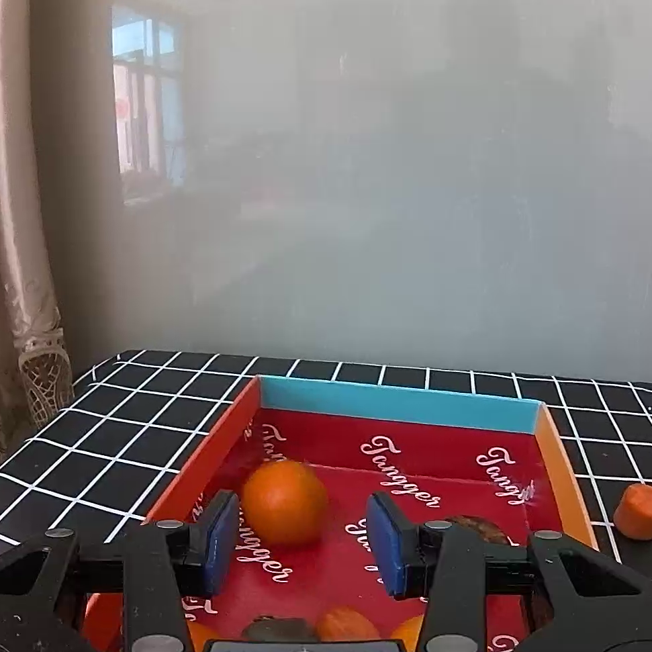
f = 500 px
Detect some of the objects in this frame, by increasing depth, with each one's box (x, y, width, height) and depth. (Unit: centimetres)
- dark brown object: [241, 616, 79, 27]; 15.0 cm
- orange fruit: [315, 606, 66, 36]; 16.6 cm
- orange fruit: [240, 460, 88, 85]; 22.8 cm
- red tray: [83, 377, 512, 275]; 27.3 cm

